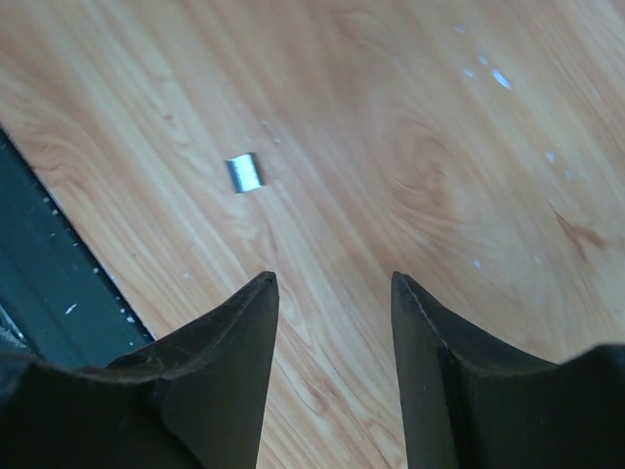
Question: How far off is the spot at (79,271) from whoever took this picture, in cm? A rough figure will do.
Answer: Its depth is about 23 cm.

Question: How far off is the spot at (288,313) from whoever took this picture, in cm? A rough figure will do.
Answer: Its depth is about 21 cm.

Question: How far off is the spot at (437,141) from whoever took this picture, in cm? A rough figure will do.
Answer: Its depth is about 18 cm.

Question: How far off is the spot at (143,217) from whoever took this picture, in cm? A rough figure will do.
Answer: Its depth is about 22 cm.

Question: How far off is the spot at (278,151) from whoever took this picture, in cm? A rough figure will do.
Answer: Its depth is about 20 cm.

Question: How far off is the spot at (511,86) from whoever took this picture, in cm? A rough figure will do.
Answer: Its depth is about 17 cm.

